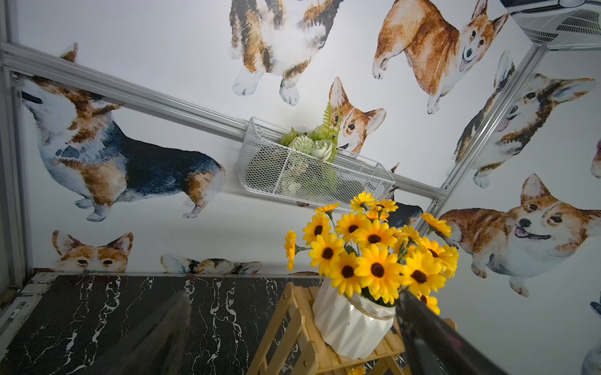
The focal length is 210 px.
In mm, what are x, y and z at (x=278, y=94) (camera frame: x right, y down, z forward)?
(-38, -195, 492)

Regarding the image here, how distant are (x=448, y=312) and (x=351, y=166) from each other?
669 mm

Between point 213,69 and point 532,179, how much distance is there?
0.948 meters

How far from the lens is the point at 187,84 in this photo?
42.2 centimetres

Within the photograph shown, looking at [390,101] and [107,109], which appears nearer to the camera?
[107,109]

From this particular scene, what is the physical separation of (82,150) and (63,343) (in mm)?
332

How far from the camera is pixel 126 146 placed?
1.417ft

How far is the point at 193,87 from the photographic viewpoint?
1.403 feet

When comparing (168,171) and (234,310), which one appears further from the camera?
(234,310)

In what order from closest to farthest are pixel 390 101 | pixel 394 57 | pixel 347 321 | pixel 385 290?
pixel 385 290 → pixel 347 321 → pixel 394 57 → pixel 390 101

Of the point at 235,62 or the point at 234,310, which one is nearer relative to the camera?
the point at 235,62

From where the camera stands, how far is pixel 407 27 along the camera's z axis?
0.522 m

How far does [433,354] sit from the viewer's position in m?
0.070

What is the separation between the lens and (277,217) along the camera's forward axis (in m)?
0.644

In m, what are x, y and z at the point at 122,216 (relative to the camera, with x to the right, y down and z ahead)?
(-0.397, 0.072, 0.486)

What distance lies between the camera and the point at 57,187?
0.420m

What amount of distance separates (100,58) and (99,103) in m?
0.073

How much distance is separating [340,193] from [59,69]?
55.3 centimetres

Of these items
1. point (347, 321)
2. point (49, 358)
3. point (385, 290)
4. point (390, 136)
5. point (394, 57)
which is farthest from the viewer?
point (390, 136)

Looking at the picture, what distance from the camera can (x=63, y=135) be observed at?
39.0cm

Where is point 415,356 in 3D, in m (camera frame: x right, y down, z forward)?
(0.045, 0.060, 0.077)

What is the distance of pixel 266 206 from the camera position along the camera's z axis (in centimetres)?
61.2

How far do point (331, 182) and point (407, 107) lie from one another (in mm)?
362
